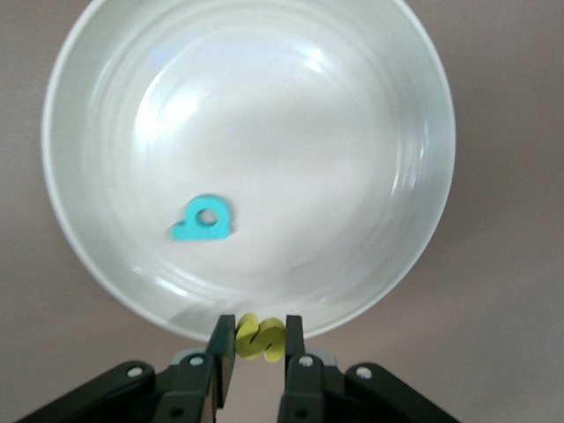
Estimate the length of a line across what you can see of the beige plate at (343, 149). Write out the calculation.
Real span: about 19.8 cm
Edges: (45, 170), (453, 170)
Span in pixels = 453 - 45 = 408 px
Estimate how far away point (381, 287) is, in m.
0.20
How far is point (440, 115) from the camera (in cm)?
17.3
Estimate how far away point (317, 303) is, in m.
0.20
